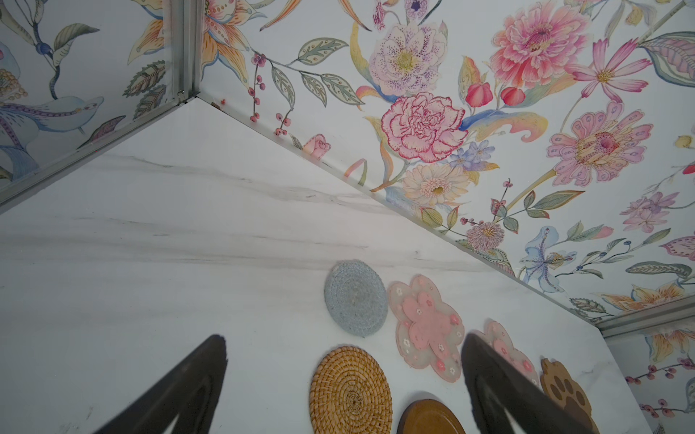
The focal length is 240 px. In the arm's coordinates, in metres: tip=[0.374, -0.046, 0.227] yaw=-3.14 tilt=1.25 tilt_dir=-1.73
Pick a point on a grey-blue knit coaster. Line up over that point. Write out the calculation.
Grey-blue knit coaster: pixel (356, 291)
Spot straight below the gripper: (243, 413)
Offset right in the image ~ 0.126 m
Offset up in the image ~ 0.141 m
Image right, in the arm's axes = (cos(yaw), sin(yaw)) = (cos(-3.14), sin(-3.14)) = (-1.000, -0.002)
Image up, in the arm's axes = (-sin(yaw), cos(yaw)) = (0.002, -1.000)
Move = offset right * image right + offset up * image up = 0.126 * (-1.000, -0.002) + 0.141 * (0.002, -1.000) = (-0.126, -0.141) m
Goal = tip + move = (0.374, -0.046) + (-0.126, -0.141) = (0.248, -0.187) m
Length of the move = sqrt((-0.126)**2 + (-0.141)**2) = 0.189 m
Lined up before the move (within 0.02 m)? 0.189 >= 0.02, so no
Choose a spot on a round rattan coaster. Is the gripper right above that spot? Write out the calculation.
Round rattan coaster: pixel (348, 394)
Spot straight below the gripper: (243, 413)
Offset right in the image ~ 0.113 m
Offset up in the image ~ 0.020 m
Image right, in the arm's axes = (cos(yaw), sin(yaw)) = (cos(-3.14), sin(-3.14)) = (-1.000, -0.002)
Image up, in the arm's axes = (-sin(yaw), cos(yaw)) = (0.002, -1.000)
Move = offset right * image right + offset up * image up = 0.113 * (-1.000, -0.002) + 0.020 * (0.002, -1.000) = (-0.113, -0.020) m
Goal = tip + move = (0.374, -0.046) + (-0.113, -0.020) = (0.261, -0.066) m
Length of the move = sqrt((-0.113)**2 + (-0.020)**2) = 0.115 m
Lined up (within 0.02 m)? 0.115 >= 0.02, so no
